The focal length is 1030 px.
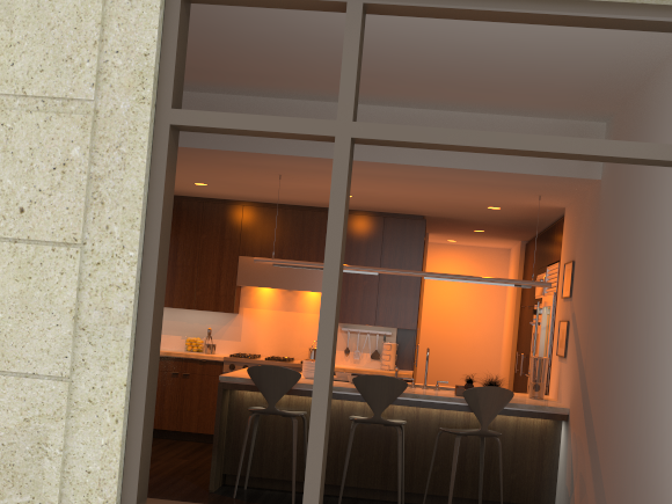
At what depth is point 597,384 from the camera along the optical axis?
6.65 meters

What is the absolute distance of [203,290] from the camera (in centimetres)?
1107

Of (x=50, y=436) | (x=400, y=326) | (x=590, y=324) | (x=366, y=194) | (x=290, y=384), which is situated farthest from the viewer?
(x=400, y=326)

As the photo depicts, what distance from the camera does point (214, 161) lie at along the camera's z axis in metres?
8.21

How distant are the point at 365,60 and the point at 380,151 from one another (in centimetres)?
133

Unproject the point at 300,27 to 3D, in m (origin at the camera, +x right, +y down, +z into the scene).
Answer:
(-0.19, -1.20, 5.60)

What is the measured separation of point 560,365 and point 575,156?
15.4 feet

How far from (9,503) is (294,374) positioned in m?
3.77

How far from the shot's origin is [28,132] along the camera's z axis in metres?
4.18

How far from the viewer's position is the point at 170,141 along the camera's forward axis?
4225 millimetres

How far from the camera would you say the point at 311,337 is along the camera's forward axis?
11246 millimetres

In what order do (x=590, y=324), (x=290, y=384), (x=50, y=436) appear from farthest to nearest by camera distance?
(x=290, y=384)
(x=590, y=324)
(x=50, y=436)

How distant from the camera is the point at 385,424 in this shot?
25.6 ft

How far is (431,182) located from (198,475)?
315 centimetres

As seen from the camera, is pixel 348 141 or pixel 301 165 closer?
pixel 348 141

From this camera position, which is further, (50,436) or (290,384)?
(290,384)

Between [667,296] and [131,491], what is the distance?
268 centimetres

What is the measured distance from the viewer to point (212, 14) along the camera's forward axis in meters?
5.51

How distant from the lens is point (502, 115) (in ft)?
24.3

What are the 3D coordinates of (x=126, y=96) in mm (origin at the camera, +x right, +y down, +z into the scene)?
(-836, -618, 4165)

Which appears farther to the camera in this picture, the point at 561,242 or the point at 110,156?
the point at 561,242

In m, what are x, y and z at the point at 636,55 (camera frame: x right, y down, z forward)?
(1.60, -1.05, 5.52)

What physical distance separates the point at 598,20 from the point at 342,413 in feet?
15.7
